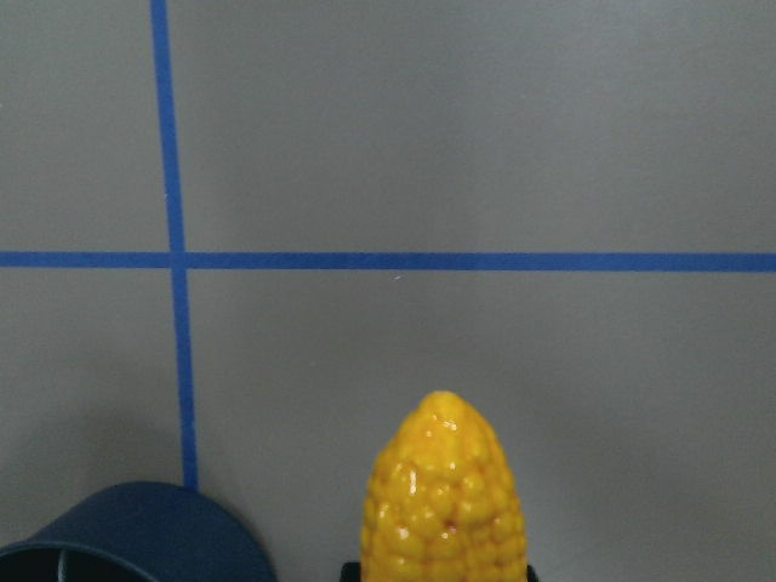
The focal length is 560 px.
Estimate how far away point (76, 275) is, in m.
0.339
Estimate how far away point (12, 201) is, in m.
0.340
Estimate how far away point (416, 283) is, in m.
0.308
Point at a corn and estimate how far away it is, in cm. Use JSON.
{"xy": [445, 496], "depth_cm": 14.4}
